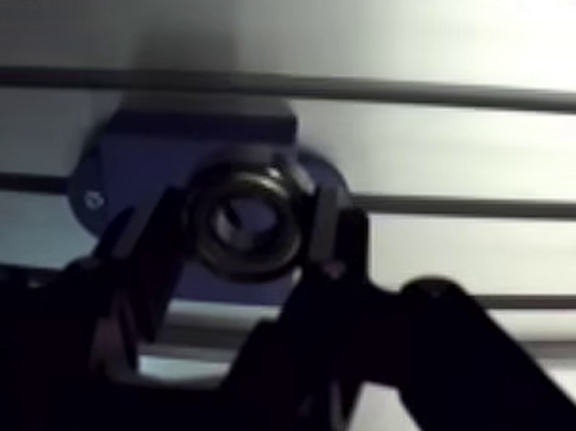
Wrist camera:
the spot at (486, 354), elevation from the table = 17.9cm
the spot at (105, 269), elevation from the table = 15.3cm
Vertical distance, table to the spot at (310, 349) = 18.1cm
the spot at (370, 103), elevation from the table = 0.0cm
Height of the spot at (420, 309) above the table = 16.5cm
